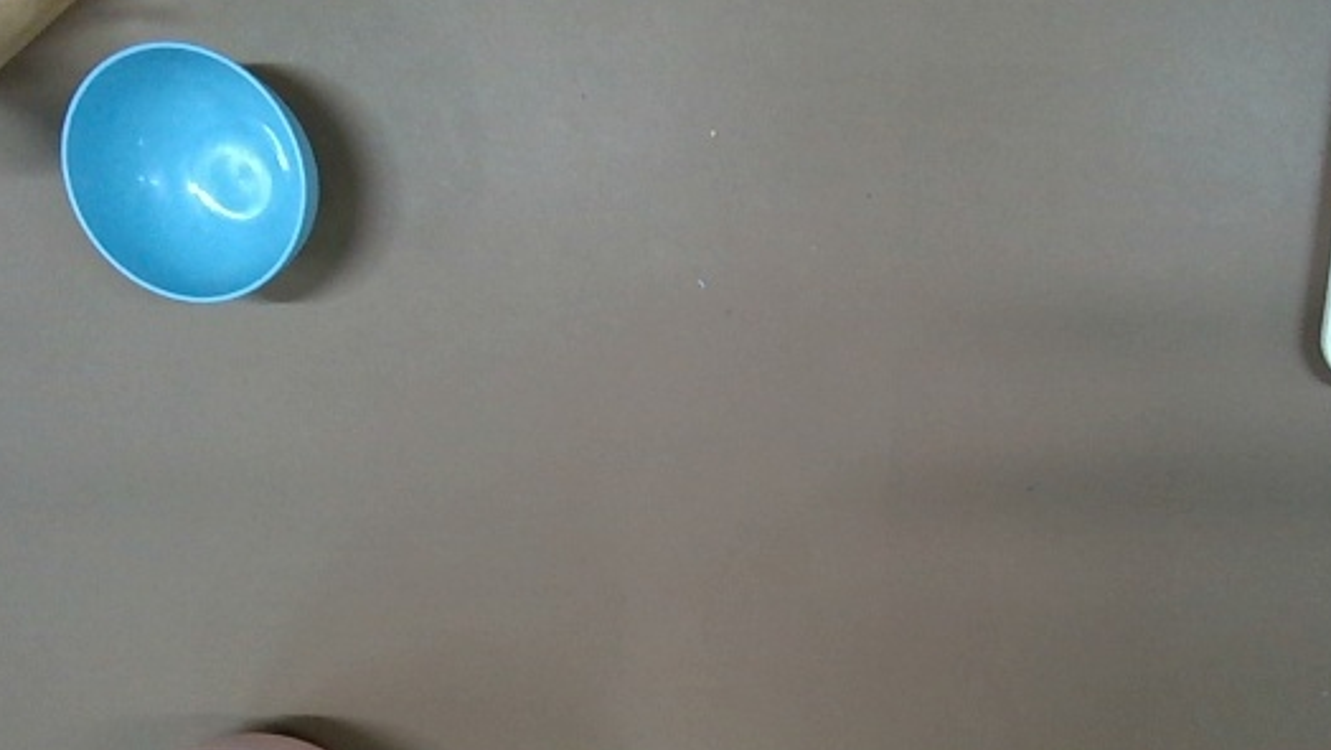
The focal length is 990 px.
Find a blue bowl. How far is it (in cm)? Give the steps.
Location: (191, 174)
Opposite edges: (103, 253), (266, 90)
Size in pixels = sqrt((266 - 103)^2 + (253 - 90)^2) = 231 px
Physical size ≈ 13.1 cm
Distance from the camera = focal length * physical size / size in pixels = 990 * 13.1 / 231 = 56.1 cm
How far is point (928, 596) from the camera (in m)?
0.635
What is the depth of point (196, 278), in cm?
56.7
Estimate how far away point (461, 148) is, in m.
0.575
